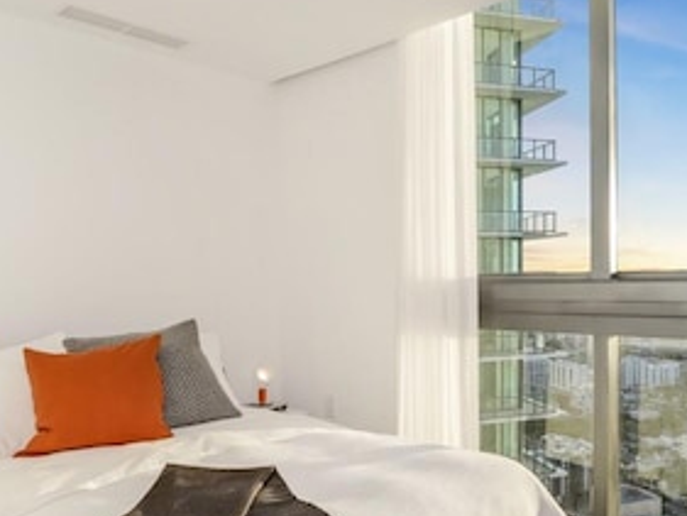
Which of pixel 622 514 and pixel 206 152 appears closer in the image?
pixel 622 514

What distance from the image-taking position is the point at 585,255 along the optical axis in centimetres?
324

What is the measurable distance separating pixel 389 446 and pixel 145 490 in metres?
0.85

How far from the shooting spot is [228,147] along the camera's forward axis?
4.23 m

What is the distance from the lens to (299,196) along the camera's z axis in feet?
14.4

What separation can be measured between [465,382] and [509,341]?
336mm

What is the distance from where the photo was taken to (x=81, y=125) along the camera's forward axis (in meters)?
3.60

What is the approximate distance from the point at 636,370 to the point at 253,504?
1.96m

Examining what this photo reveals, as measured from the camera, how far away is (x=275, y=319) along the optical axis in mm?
4472

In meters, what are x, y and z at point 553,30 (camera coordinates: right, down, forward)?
(1.03, -1.11, 3.40)

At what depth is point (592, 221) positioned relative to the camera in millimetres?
3193

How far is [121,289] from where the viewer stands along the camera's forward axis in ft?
12.3

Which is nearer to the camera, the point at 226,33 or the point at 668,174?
the point at 668,174

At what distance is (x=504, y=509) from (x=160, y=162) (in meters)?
2.63

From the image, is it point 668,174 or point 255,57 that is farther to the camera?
point 255,57

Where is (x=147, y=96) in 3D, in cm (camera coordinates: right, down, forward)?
(-103, -86, 387)

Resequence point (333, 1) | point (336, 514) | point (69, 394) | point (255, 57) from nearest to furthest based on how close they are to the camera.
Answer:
point (336, 514) → point (69, 394) → point (333, 1) → point (255, 57)

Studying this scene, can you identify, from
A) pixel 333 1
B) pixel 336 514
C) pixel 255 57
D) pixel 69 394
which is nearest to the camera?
pixel 336 514

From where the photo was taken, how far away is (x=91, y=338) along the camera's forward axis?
326cm

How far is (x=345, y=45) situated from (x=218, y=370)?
5.93 feet

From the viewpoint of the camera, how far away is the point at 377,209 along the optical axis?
3950mm

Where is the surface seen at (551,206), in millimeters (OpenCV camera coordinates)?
(1019, -251, 3419)

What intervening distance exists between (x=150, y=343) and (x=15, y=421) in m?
0.58
